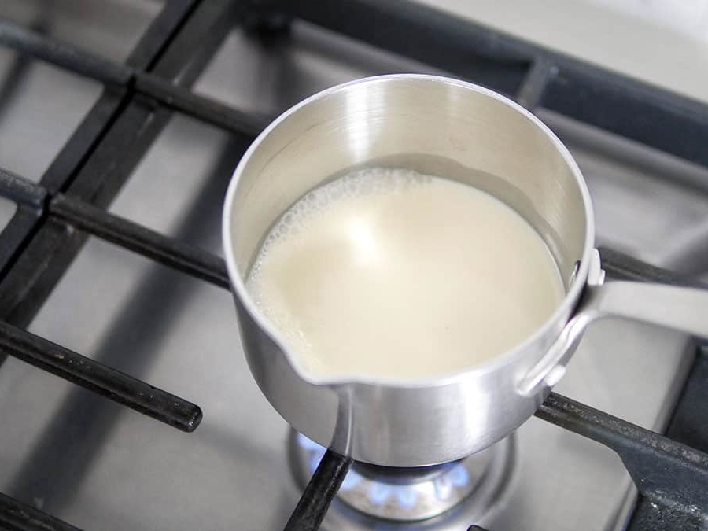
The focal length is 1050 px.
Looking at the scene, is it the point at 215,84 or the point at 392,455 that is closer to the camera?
the point at 392,455

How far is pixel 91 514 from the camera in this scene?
50 centimetres

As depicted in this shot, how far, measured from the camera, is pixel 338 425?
40 centimetres

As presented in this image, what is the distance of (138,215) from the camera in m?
0.59

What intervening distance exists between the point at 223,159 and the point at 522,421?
27 cm

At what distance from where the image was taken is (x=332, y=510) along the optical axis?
0.50 m

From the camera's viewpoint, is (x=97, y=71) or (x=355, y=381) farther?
(x=97, y=71)

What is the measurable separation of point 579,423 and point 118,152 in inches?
10.7

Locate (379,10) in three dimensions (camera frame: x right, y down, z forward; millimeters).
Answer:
(14, -143, 594)

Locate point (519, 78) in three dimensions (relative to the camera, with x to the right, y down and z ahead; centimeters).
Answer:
(9, -11, 59)

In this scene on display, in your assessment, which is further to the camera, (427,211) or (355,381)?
(427,211)

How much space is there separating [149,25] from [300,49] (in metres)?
0.09

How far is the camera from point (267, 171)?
0.45 m

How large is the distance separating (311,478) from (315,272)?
0.09 metres

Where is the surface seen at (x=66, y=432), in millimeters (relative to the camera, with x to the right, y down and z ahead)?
(-139, 81, 517)

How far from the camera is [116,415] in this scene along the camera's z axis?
523 mm

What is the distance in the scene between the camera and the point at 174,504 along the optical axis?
1.64ft

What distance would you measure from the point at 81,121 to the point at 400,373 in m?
0.27

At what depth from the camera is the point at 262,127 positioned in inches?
21.6

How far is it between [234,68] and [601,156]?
23 centimetres

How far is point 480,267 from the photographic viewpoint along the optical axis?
0.47 metres

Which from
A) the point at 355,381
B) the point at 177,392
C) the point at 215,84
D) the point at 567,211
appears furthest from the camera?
the point at 215,84

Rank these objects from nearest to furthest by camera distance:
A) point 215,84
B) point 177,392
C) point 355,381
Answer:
point 355,381
point 177,392
point 215,84
